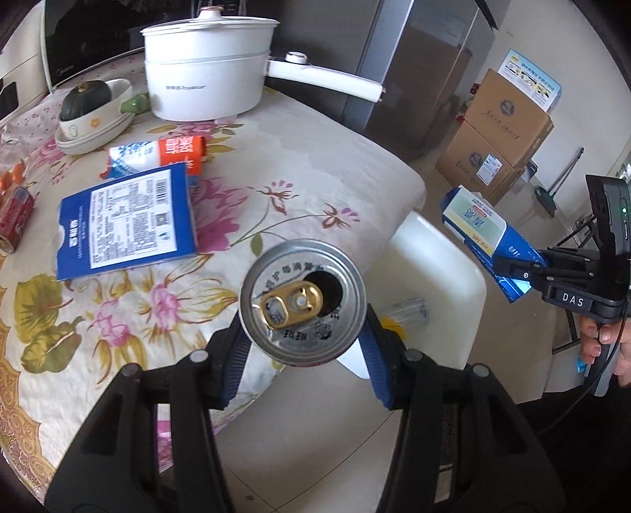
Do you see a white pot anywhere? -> yes
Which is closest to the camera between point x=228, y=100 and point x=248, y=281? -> point x=248, y=281
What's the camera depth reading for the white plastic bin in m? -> 0.412 m
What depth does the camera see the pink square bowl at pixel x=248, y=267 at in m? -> not in frame
